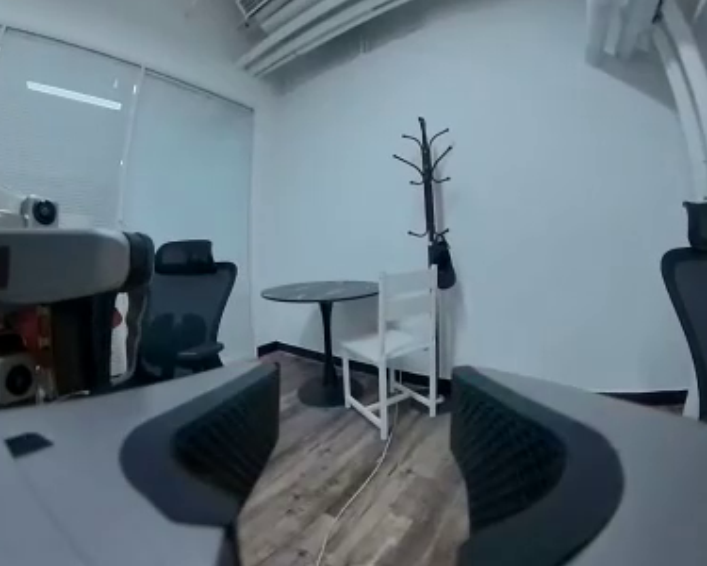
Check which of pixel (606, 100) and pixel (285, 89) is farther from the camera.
Pixel (285, 89) is deeper.
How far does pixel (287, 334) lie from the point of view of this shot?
Around 2.72 m.
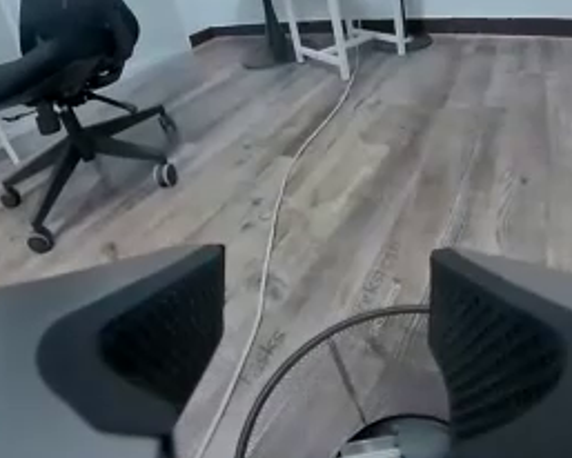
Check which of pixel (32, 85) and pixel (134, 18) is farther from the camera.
Pixel (134, 18) is deeper.
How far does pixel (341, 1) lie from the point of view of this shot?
Around 1.55 m.
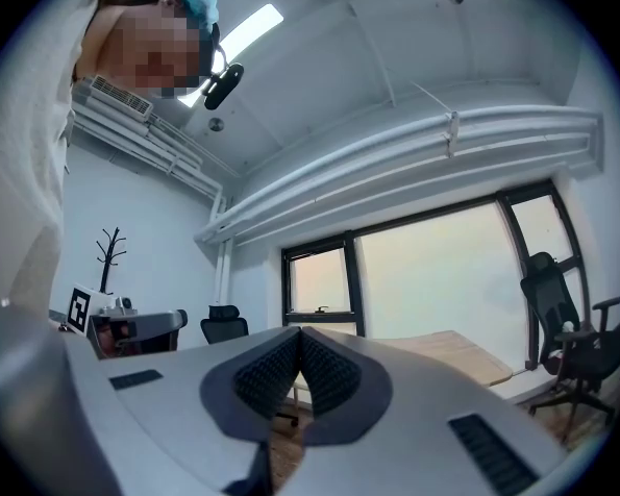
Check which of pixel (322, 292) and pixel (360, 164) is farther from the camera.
Pixel (322, 292) is deeper.
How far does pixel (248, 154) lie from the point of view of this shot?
Around 2.22 m.
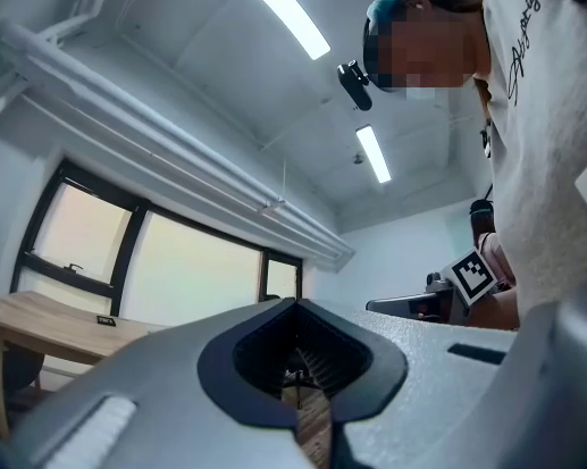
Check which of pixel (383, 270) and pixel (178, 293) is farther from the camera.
Pixel (383, 270) is deeper.
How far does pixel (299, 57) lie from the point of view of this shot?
Around 1.33 m.
